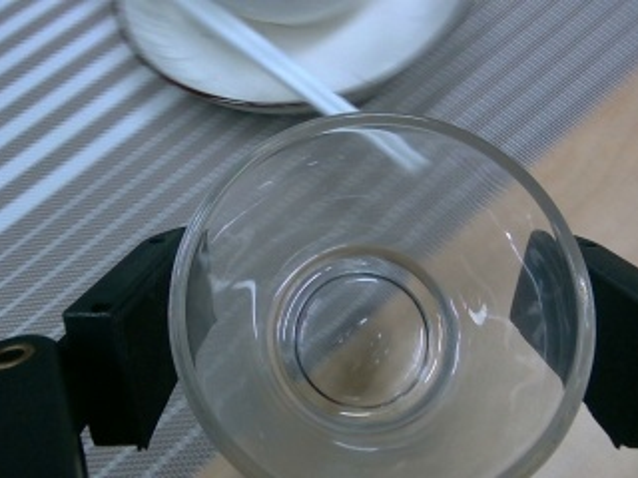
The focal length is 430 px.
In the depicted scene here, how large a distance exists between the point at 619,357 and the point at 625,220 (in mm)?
146

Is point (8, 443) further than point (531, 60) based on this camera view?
No

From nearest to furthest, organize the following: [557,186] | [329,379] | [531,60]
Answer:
1. [329,379]
2. [557,186]
3. [531,60]

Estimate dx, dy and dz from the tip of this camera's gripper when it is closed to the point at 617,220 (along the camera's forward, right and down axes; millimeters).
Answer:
(75, 121, -16)

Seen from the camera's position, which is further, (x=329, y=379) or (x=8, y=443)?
(x=329, y=379)

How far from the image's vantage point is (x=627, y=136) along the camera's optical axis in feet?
0.655

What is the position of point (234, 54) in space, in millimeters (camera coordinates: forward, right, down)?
(206, -40, -88)

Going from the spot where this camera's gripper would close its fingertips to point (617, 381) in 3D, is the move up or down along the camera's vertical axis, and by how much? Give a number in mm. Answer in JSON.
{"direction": "down", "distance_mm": 17}

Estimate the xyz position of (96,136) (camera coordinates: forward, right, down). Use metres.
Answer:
(0.230, -0.118, -0.054)

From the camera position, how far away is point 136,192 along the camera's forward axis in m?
0.217

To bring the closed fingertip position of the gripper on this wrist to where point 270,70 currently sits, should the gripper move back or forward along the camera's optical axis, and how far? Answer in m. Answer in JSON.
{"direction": "forward", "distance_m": 0.078}

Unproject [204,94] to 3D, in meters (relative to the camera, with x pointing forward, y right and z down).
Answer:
(0.202, -0.053, -0.067)

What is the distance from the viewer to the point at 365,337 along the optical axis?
156mm

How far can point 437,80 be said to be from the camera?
8.61 inches

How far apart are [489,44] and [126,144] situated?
0.196m

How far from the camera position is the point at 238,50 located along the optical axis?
0.200 metres

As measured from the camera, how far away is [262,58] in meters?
0.194

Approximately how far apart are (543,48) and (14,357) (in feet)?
0.820

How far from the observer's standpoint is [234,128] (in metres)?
0.223

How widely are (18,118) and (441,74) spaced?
0.230 m

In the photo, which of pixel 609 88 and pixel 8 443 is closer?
pixel 8 443

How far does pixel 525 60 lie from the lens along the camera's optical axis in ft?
0.713

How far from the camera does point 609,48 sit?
21.5 cm

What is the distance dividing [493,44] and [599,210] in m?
0.100

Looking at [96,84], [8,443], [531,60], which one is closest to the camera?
[8,443]

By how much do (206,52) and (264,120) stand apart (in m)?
0.042

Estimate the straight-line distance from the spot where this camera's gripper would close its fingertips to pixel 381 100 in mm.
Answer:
132
